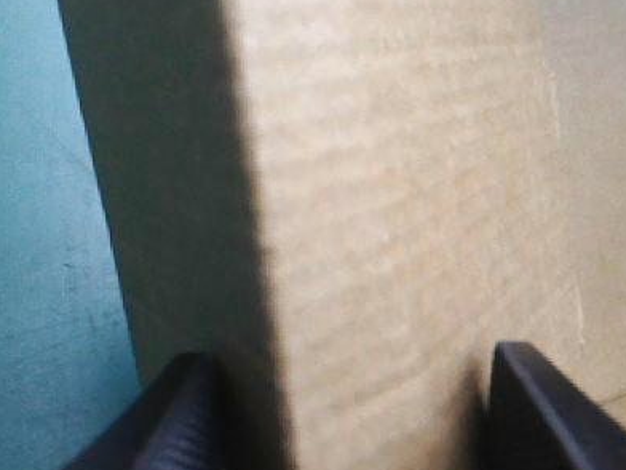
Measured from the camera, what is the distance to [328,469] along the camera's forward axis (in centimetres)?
10.2

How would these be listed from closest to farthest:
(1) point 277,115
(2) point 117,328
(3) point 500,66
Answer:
(1) point 277,115, (3) point 500,66, (2) point 117,328

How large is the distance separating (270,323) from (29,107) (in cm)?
30.4

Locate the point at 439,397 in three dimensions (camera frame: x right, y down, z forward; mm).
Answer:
(19, 24, 119)

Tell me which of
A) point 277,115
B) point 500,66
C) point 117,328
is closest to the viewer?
point 277,115

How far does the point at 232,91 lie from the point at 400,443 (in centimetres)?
5.3

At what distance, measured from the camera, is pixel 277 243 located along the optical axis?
3.86 inches

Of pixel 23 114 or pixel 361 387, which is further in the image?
pixel 23 114

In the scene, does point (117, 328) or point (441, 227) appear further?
point (117, 328)

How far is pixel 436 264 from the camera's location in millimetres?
123

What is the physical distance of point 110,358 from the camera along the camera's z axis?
1.120 ft

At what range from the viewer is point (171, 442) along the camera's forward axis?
9.3cm

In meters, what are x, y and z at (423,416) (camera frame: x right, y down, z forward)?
(0.016, 0.026, 0.115)

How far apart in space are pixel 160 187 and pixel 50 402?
0.23 m

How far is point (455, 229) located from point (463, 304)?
1.2 cm

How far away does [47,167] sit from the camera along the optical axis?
361 mm

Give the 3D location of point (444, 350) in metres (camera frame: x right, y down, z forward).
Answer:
(0.020, 0.018, 0.122)

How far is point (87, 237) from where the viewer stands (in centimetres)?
35.5

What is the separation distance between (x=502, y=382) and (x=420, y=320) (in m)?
0.01

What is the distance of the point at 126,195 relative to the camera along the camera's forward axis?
0.459 ft

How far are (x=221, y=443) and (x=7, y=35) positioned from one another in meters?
0.31

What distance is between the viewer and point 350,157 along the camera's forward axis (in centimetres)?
10.7
